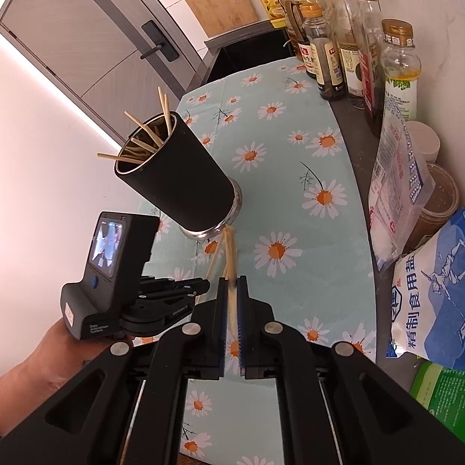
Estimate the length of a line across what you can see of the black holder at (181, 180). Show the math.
True size ≈ 9.7 cm
Edge pixels: (158, 208), (207, 151)
Size in pixels = √((207 − 158)² + (208 − 151)²) = 75 px
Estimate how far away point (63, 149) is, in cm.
115.6
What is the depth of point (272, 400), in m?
0.205
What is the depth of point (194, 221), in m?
0.325
